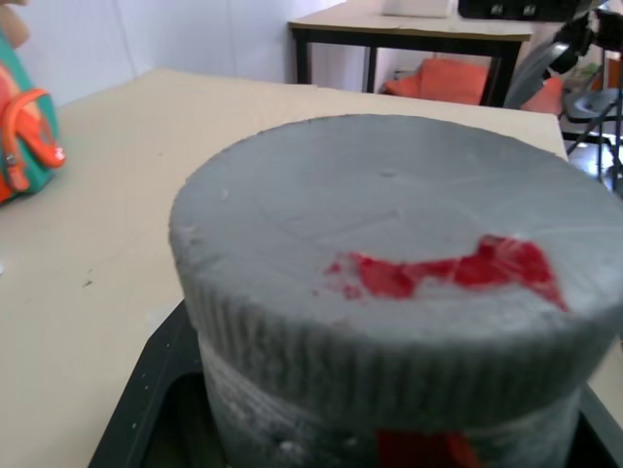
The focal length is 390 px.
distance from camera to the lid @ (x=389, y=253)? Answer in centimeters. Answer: The depth is 5.3 centimeters.
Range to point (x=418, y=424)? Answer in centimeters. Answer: It's 5.0 centimeters away.
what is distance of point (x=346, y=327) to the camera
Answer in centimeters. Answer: That's 4.5 centimeters.
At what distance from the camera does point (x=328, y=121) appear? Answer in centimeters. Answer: It's 7.4 centimeters away.
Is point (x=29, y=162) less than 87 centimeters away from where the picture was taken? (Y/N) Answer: Y
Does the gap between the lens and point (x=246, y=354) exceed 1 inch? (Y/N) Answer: Y
